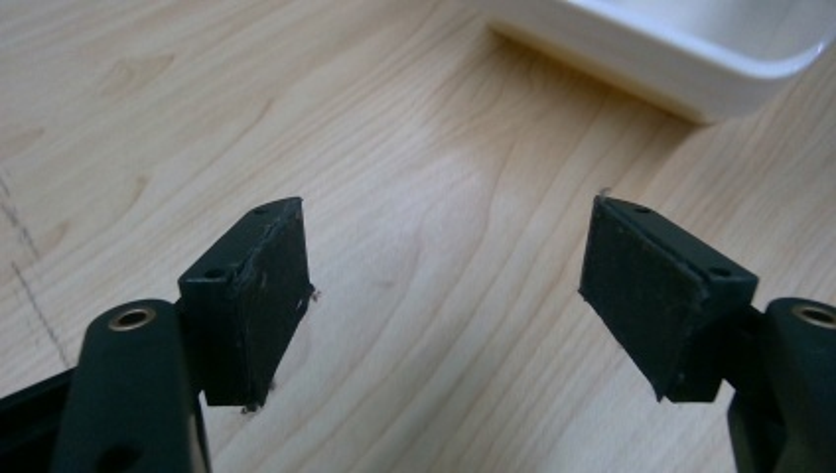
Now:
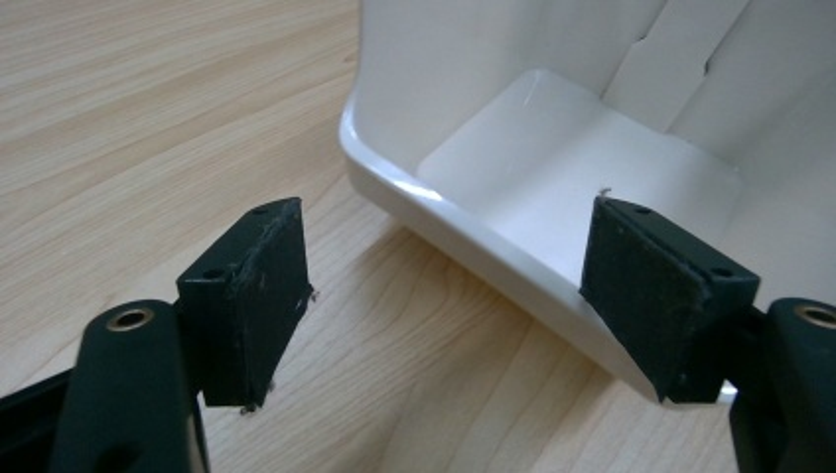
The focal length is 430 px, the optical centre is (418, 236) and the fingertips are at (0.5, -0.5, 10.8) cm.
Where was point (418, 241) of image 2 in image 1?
[511, 46]
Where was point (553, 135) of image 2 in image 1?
out of view
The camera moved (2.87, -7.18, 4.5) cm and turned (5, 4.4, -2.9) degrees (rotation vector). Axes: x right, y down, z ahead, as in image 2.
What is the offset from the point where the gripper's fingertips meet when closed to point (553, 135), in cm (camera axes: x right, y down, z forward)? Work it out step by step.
Match in image 1: out of view, so can't triangulate
Estimated depth ≈ 21.4 cm
Right of the camera = (x - centre x) * depth / focal length = (553 - 418) * 21.4 / 430 = 6.7 cm
Down from the camera = (y - centre y) * depth / focal length = (135 - 236) * 21.4 / 430 = -5.0 cm
Offset = (right, down, depth) - fingertips = (6.7, -5.0, 21.4) - (0.5, -0.5, 10.8) = (6.2, -4.5, 10.6) cm
If I closed now, would that point be between the fingertips? no
